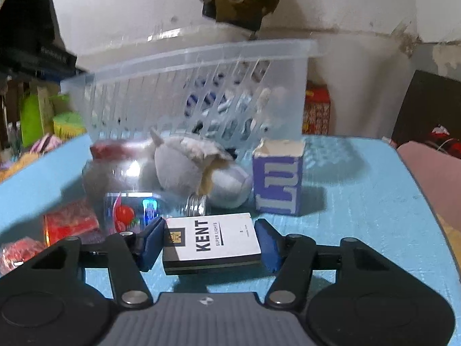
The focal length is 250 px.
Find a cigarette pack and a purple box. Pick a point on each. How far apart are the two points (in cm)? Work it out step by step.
Cigarette pack: pixel (212, 240), depth ≈ 12.0 cm
Purple box: pixel (277, 181), depth ≈ 17.7 cm
Gap across the image ≈ 5.4 cm
Depth gap = 17.7 - 12.0 = 5.7 cm
Total distance = √(gap across the image² + depth gap²) = √(5.4² + 5.7²) = 7.9 cm
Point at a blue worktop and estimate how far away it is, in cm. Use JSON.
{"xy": [365, 208], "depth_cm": 17.9}
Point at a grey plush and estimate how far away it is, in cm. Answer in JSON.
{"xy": [190, 169], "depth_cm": 17.8}
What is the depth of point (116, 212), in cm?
17.2
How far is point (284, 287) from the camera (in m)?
0.061
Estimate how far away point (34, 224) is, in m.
0.214
